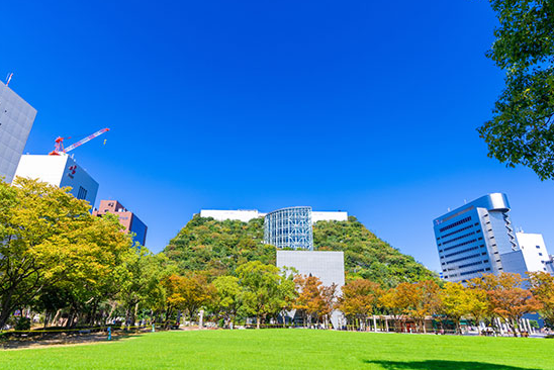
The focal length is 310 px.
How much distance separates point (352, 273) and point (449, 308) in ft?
119

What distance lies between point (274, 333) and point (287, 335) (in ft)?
13.6

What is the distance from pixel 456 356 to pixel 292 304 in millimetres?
44067

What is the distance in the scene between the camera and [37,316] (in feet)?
210

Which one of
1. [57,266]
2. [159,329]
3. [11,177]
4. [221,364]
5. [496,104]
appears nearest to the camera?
[496,104]

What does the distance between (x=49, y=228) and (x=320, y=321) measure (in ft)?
187

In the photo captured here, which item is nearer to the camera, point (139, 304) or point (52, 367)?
point (52, 367)

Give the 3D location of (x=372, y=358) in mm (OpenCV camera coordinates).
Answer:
(4129, 7583, 13874)

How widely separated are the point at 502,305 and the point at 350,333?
797 inches

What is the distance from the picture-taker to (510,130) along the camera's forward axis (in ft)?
24.3

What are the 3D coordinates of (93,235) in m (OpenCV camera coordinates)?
(-13.15, 3.58, 21.70)

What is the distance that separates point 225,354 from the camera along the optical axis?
45.3 feet

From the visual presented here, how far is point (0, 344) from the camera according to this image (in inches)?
727

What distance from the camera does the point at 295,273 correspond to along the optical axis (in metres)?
66.6

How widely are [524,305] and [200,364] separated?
4628 cm

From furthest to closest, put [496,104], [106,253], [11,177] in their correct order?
[11,177], [106,253], [496,104]

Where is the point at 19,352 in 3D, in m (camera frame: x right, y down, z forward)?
(-11.99, 7.78, 13.92)

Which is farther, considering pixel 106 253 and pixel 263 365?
pixel 106 253

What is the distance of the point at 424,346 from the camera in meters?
21.1

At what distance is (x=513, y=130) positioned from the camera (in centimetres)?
740

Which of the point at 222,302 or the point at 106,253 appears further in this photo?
the point at 222,302

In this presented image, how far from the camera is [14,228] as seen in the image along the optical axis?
18.1m

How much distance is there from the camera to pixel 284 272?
5844 centimetres
